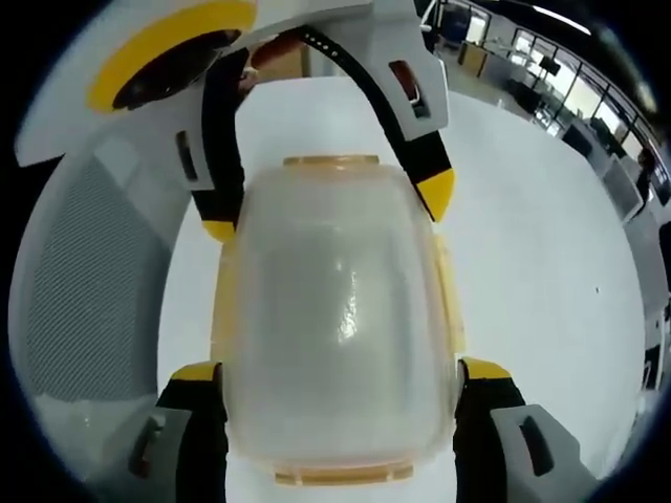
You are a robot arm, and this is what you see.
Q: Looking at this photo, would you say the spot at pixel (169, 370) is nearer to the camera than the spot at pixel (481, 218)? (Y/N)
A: Y
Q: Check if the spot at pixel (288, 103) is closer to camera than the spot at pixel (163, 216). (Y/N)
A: N
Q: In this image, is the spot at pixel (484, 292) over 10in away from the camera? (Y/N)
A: N
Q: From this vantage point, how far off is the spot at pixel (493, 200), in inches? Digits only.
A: 8.7
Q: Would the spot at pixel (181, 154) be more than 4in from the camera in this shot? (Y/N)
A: N
